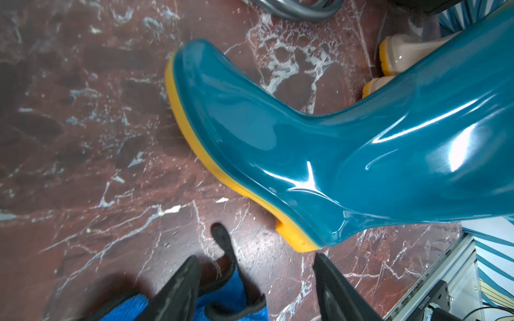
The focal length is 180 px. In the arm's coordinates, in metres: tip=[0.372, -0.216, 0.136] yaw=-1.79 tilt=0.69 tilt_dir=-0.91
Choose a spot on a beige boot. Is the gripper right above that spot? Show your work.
Beige boot: pixel (400, 50)
Spot straight below the gripper: (206, 213)
Gap right in the picture: about 0.312 m
Gap up in the picture: about 0.232 m
Picture right, in the arm's axes = (cos(yaw), sin(yaw)) = (cos(-1.79), sin(-1.79)) = (-0.217, -0.976)
Picture up, in the arm's axes = (-sin(yaw), cos(yaw)) = (0.976, -0.217)
Move = gap right * picture right + gap up * picture up = 0.312 * (-0.217, -0.976) + 0.232 * (0.976, -0.217) = (0.159, -0.355) m
Target = tip + move = (0.372, -0.216) + (0.159, -0.355) = (0.531, -0.571) m
Length of the move = sqrt(0.159^2 + (-0.355)^2) = 0.389 m
Lined up (within 0.02 m)? 0.389 >= 0.02, so no
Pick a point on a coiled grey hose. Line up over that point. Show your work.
Coiled grey hose: pixel (293, 11)
Spot straight below the gripper: (206, 213)
Gap right in the picture: about 0.099 m
Gap up in the picture: about 0.231 m
Picture right, in the arm's axes = (cos(yaw), sin(yaw)) = (cos(-1.79), sin(-1.79)) = (-0.217, -0.976)
Picture up, in the arm's axes = (-sin(yaw), cos(yaw)) = (0.976, -0.217)
Move = gap right * picture right + gap up * picture up = 0.099 * (-0.217, -0.976) + 0.231 * (0.976, -0.217) = (0.204, -0.147) m
Target = tip + move = (0.372, -0.216) + (0.204, -0.147) = (0.576, -0.363) m
Length of the move = sqrt(0.204^2 + (-0.147)^2) = 0.251 m
Lined up before the move (within 0.02 m)? 0.251 >= 0.02, so no
